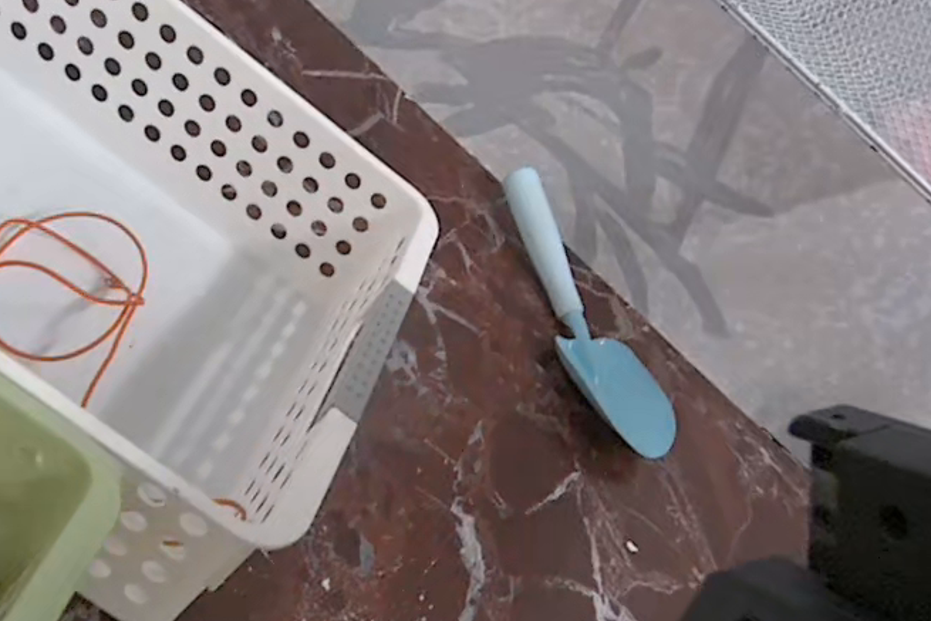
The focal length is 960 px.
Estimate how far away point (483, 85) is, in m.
0.751
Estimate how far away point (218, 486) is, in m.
0.382
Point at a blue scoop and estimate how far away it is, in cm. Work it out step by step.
Pixel: (607, 371)
Edges: (504, 190), (660, 456)
Size in pixels = sqrt((660 - 504)**2 + (456 - 190)**2) = 308 px
Physical size ~ 19.2 cm
Distance = focal length * physical size / size in pixels = 960 * 19.2 / 308 = 59.8 cm
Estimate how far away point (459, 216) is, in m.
0.630
